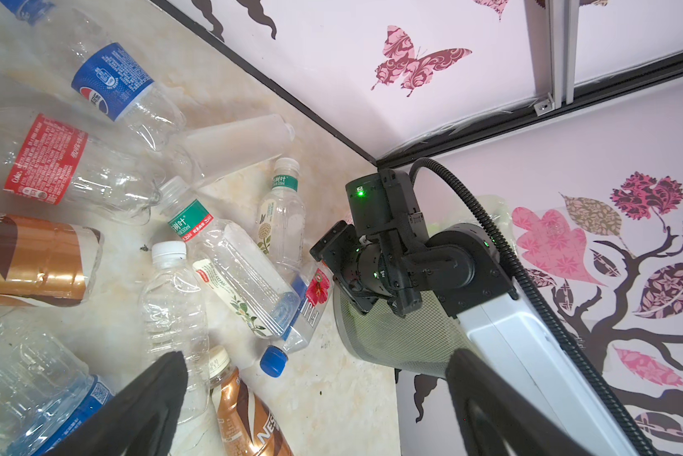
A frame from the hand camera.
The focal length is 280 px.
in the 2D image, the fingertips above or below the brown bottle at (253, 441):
above
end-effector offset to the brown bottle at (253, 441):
6.2 centimetres left, 24.6 centimetres down, 9.8 centimetres forward
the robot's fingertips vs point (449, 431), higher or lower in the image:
higher
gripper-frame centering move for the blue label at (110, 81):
18.1 centimetres left, 7.1 centimetres up
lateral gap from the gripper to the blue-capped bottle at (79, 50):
19.9 centimetres left
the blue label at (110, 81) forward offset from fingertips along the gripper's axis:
21.1 centimetres
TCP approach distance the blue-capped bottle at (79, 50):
21.1 centimetres
